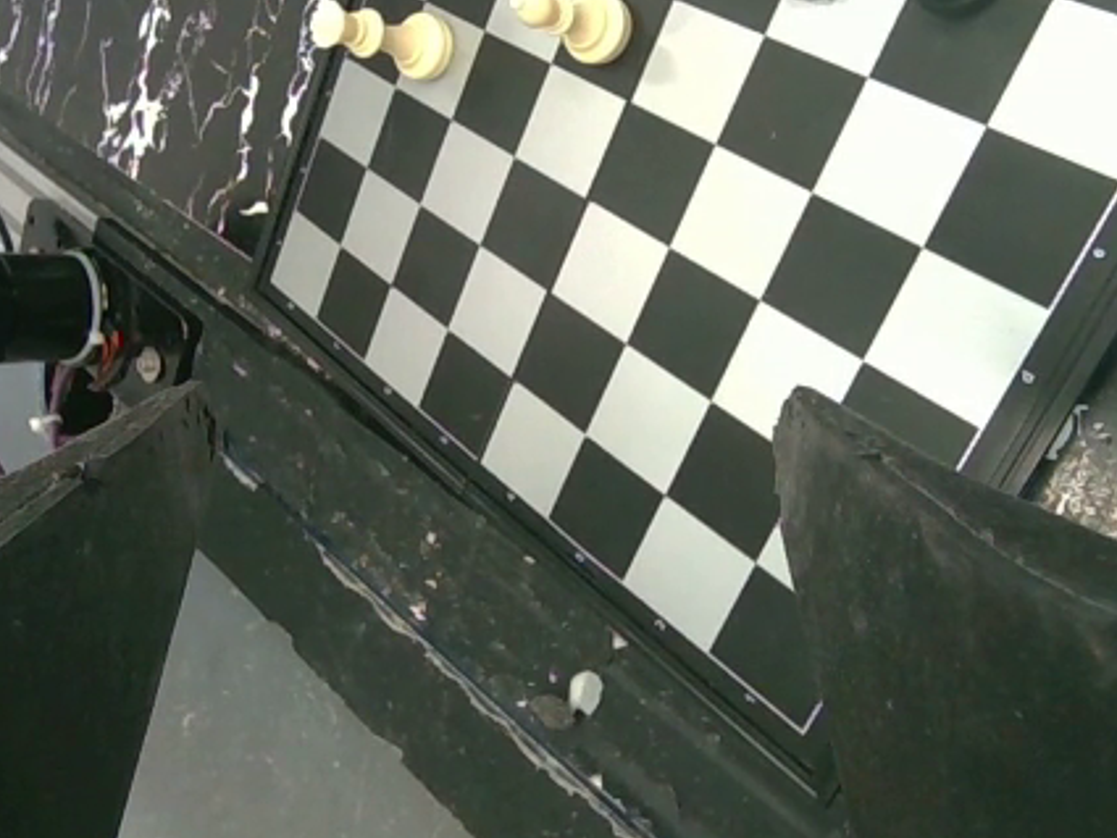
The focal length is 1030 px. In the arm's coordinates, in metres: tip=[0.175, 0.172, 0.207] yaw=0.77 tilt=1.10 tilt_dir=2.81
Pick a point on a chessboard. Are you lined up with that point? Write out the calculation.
Chessboard: pixel (897, 208)
Where the gripper would land if lowered straight down: (915, 373)
Gap right in the picture: about -0.004 m
Gap up in the picture: about 0.045 m
Picture right, in the arm's axes = (cos(yaw), sin(yaw)) = (cos(0.77), sin(0.77)) = (0.718, 0.696)
Picture up, in the arm's axes = (-sin(yaw), cos(yaw)) = (-0.696, 0.718)
Move = gap right * picture right + gap up * picture up = -0.004 * (0.718, 0.696) + 0.045 * (-0.696, 0.718) = (-0.034, 0.030) m
Goal = tip + move = (0.175, 0.172) + (-0.034, 0.030) = (0.141, 0.202) m
Length of the move = sqrt((-0.034)^2 + 0.030^2) = 0.045 m
Lined up (within 0.02 m)? 0.045 >= 0.02, so no
